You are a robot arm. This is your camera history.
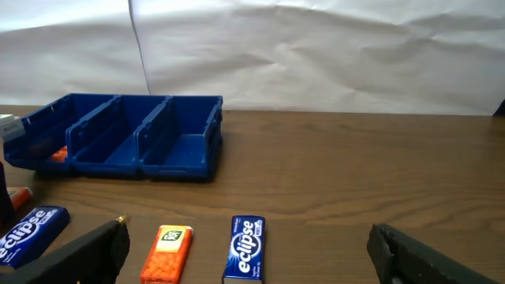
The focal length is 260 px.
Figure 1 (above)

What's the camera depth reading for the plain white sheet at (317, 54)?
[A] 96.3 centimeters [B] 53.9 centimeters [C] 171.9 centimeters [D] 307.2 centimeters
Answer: B
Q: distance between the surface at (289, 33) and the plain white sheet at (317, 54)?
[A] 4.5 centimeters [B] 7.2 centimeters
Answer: B
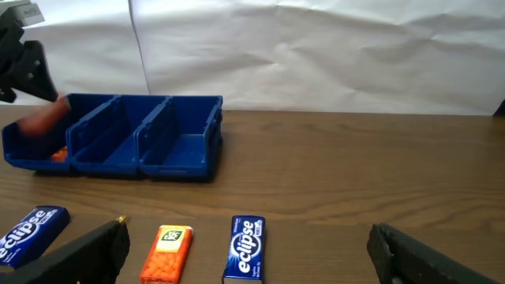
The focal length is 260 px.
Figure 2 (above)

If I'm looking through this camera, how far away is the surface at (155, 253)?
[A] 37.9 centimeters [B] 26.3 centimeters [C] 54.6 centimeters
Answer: B
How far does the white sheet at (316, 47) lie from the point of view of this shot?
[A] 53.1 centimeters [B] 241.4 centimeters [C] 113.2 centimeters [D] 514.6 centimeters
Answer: A
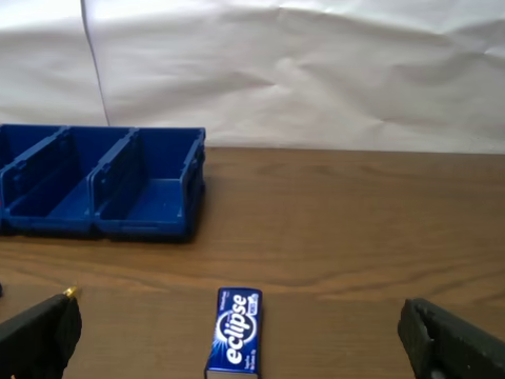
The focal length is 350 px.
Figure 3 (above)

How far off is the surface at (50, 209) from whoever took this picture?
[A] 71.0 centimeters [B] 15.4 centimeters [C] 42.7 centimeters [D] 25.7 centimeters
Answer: C
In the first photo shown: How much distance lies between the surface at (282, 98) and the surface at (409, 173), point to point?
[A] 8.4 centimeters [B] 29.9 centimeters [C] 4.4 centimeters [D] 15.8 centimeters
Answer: B
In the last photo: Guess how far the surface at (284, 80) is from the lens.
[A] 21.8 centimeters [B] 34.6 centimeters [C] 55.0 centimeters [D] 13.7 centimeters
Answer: C
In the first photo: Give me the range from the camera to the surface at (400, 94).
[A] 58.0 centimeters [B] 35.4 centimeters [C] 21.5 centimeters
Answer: A
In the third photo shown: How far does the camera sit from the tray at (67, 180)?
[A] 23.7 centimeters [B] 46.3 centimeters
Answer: B
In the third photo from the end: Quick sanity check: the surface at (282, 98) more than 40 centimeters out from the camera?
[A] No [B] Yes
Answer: B
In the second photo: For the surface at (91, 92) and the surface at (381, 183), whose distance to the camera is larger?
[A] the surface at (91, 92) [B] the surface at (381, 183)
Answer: A
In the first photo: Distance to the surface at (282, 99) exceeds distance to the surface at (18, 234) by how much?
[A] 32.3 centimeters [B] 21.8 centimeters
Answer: A
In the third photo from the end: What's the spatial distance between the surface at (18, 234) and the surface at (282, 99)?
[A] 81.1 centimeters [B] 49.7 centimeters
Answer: B
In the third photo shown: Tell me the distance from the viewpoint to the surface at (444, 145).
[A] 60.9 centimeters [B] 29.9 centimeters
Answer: A
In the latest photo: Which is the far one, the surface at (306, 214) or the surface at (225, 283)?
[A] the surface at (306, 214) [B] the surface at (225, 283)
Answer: A
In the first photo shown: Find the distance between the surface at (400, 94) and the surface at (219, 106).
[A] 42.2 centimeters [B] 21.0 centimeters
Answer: A
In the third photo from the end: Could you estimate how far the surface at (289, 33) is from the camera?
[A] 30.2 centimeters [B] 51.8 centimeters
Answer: B
